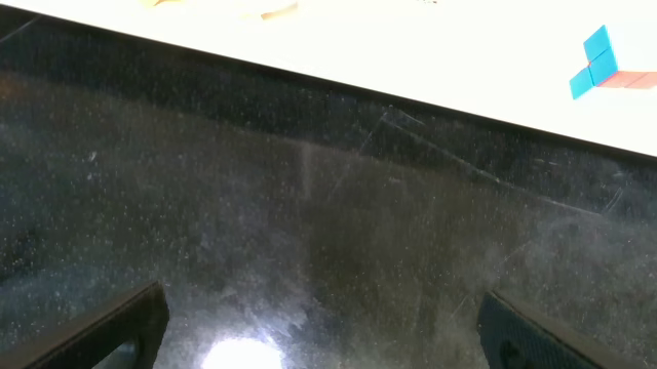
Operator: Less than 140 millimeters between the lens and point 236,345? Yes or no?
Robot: No
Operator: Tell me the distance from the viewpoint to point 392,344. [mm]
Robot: From the viewpoint of this photo, point 392,344 is 326 millimeters away.
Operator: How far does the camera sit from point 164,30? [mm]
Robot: Looking through the camera, point 164,30 is about 319 millimeters away.
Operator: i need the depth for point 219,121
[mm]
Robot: Point 219,121 lies at roughly 392 millimeters from the camera.
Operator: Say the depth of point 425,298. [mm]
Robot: From the lens, point 425,298 is about 342 millimeters away.
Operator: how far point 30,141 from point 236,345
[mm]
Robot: The estimated distance from point 236,345 to point 30,141 is 323 millimeters.
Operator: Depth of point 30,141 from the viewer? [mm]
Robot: The photo places point 30,141 at a depth of 373 millimeters.
